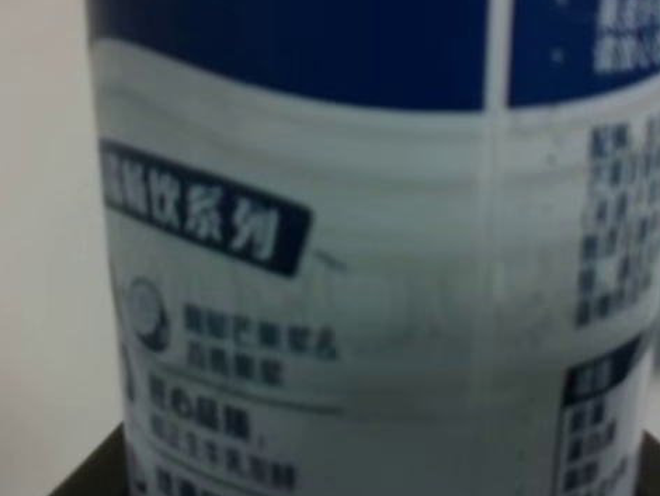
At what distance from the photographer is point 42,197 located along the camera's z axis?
0.321 m

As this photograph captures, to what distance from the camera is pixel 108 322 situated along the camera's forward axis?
0.316m

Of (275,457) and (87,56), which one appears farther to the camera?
(87,56)

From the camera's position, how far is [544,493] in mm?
74

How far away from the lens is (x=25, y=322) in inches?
12.38

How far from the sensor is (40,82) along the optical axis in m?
0.327

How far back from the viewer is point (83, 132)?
1.065 feet

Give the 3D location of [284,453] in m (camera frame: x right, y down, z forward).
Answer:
(-0.004, 0.016, 0.068)

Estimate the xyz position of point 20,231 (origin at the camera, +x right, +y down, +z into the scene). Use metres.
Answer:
(-0.114, -0.006, 0.319)

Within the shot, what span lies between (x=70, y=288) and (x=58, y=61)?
0.287ft

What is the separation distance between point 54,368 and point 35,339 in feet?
0.042

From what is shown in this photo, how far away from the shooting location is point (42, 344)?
1.028 ft

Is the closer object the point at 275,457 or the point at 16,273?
the point at 275,457

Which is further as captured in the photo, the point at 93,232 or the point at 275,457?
the point at 93,232

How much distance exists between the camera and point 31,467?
0.307 m

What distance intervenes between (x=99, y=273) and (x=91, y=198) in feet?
0.092
